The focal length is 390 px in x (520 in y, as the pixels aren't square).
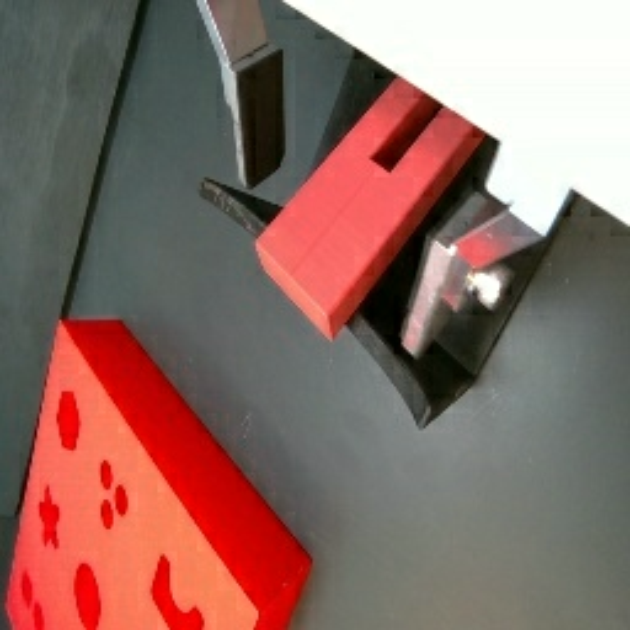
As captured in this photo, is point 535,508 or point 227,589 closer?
point 535,508

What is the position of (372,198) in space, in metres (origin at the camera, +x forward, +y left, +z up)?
(0.147, -0.025, 0.034)

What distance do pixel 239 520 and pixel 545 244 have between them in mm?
190

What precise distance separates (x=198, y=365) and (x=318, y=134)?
0.149 metres

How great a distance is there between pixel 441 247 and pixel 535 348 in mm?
91

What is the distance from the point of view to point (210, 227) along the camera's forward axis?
27.4 cm

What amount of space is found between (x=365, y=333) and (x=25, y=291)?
0.371 metres

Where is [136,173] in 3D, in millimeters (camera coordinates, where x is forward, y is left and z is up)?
(323, 144, 91)

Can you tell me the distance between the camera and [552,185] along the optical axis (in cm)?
8.5

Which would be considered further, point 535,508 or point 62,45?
point 62,45

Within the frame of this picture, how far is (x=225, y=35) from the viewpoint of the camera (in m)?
0.118

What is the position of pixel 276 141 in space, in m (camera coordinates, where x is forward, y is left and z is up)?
(0.146, 0.012, 0.050)

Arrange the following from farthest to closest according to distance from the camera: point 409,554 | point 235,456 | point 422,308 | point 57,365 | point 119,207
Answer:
point 119,207 > point 57,365 > point 235,456 > point 409,554 > point 422,308

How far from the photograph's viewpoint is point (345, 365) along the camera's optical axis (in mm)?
215

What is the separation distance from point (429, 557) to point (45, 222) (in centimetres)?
37.6

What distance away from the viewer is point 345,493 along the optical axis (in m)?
0.215

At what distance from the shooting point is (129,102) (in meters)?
0.329

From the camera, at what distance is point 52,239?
1.171ft

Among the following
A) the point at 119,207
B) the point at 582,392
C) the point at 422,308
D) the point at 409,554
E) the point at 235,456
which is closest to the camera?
the point at 422,308

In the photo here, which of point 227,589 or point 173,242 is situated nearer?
point 227,589

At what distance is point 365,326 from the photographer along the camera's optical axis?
14.3cm

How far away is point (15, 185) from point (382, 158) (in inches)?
13.42

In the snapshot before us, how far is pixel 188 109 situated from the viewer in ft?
0.940
